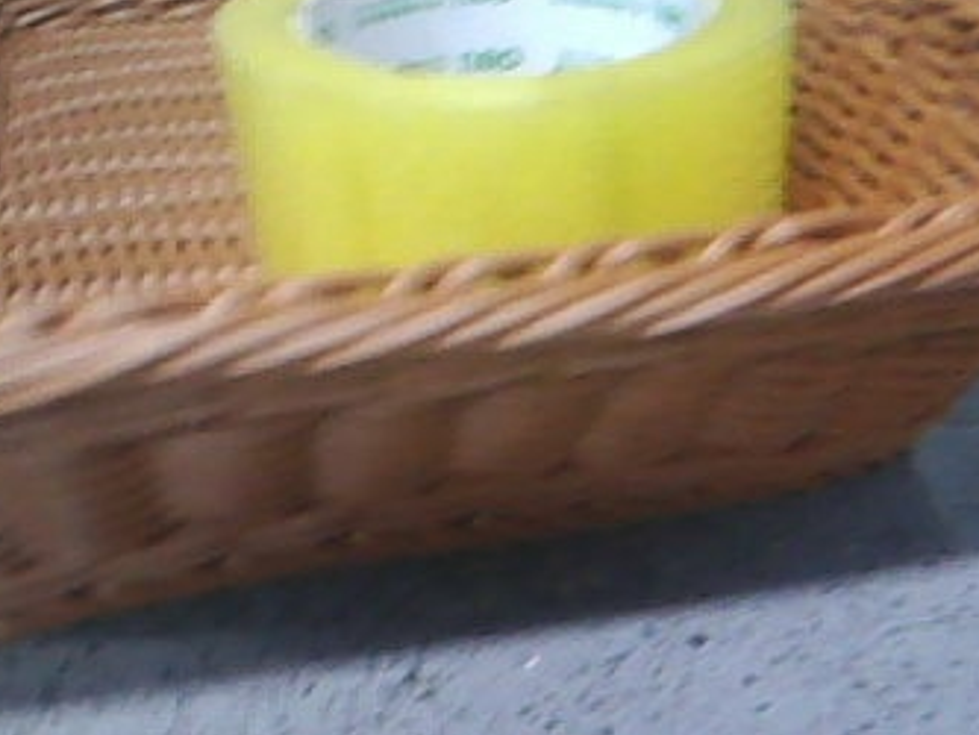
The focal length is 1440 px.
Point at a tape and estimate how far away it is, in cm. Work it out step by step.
Position in the image: (439, 92)
Edges: (234, 122), (788, 55)
Apparent size = √((788 - 234)² + (122 - 55)²) = 558 px
Physical size ≈ 10.2 cm
Distance = focal length · physical size / apparent size = 1440 · 10.2 / 558 = 26.3 cm
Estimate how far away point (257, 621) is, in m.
0.23
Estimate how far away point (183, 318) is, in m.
0.18
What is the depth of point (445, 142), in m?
0.24
